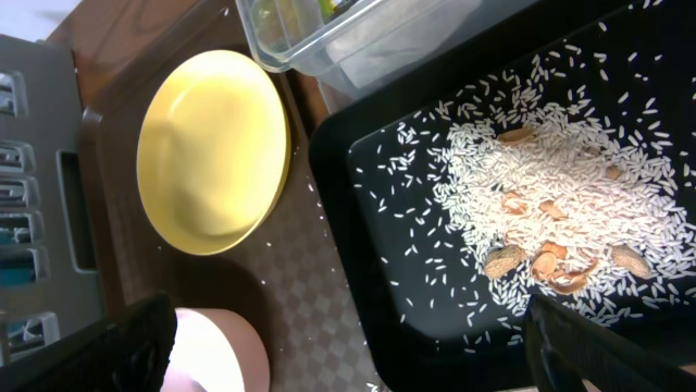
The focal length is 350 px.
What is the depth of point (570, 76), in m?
0.207
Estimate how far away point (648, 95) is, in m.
0.191
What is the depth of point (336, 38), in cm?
18.0
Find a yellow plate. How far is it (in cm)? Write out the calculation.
Pixel: (213, 143)
Opposite edges: (213, 51), (213, 253)
Span in the image = 253 − 51 = 202 px
Actual span ≈ 18.1 cm
Depth = focal length × actual span ÷ span in the image = 350 × 18.1 ÷ 202 = 31.4 cm
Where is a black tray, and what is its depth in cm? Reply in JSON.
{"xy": [424, 363], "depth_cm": 23.8}
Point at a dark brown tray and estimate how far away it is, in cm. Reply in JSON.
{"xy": [276, 282], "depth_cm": 29.6}
